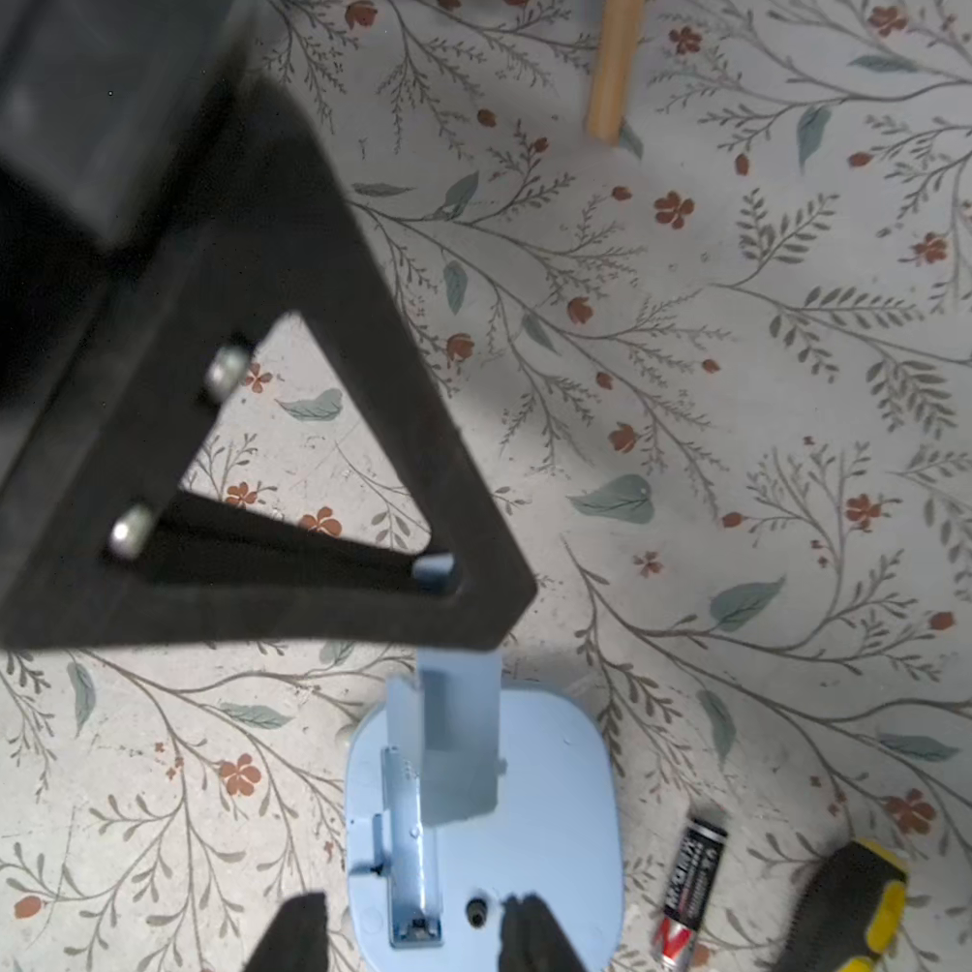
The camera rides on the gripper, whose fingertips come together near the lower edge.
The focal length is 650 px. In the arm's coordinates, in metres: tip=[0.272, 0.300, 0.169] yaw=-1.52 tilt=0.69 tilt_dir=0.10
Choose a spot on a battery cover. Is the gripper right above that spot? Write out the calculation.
Battery cover: pixel (460, 740)
Spot straight below the gripper: (437, 801)
Offset right in the image ≈ 0.006 m
Offset up in the image ≈ 0.025 m
Image right, in the arm's axes = (cos(yaw), sin(yaw)) = (cos(-1.52), sin(-1.52)) = (0.051, -0.999)
Image up, in the arm's axes = (-sin(yaw), cos(yaw)) = (0.999, 0.051)
Move = offset right × image right + offset up × image up = 0.006 × (0.051, -0.999) + 0.025 × (0.999, 0.051) = (0.025, -0.005) m
New position = tip + move = (0.272, 0.300) + (0.025, -0.005) = (0.297, 0.295) m
Distance to move = √(0.025² + (-0.005)²) = 0.025 m
Lined up (within 0.02 m)? 0.025 ≥ 0.02, so no
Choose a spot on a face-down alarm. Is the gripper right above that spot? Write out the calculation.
Face-down alarm: pixel (555, 795)
Spot straight below the gripper: (437, 801)
Offset right in the image ≈ 0.038 m
Offset up in the image ≈ 0.006 m
Image right, in the arm's axes = (cos(yaw), sin(yaw)) = (cos(-1.52), sin(-1.52)) = (0.051, -0.999)
Image up, in the arm's axes = (-sin(yaw), cos(yaw)) = (0.999, 0.051)
Move = offset right × image right + offset up × image up = 0.038 × (0.051, -0.999) + 0.006 × (0.999, 0.051) = (0.008, -0.038) m
New position = tip + move = (0.272, 0.300) + (0.008, -0.038) = (0.280, 0.262) m
Distance to move = √(0.008² + (-0.038)²) = 0.039 m
Lined up (within 0.02 m)? 0.039 ≥ 0.02, so no
